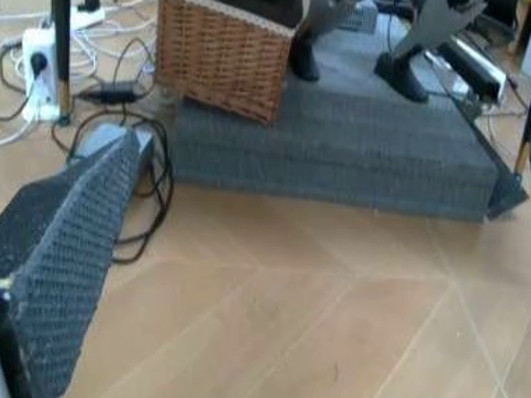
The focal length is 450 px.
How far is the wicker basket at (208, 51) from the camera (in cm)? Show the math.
Actual size ≈ 28.2 cm
Edges: (158, 34), (282, 76)
Size in pixels = √((282 − 158)² + (76 − 34)²) = 131 px
Distance = focal length × actual size / size in pixels = 450 × 28.2 / 131 = 96.9 cm
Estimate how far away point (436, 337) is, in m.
0.826
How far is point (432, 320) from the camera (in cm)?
85.5
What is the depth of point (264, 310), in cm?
81.7
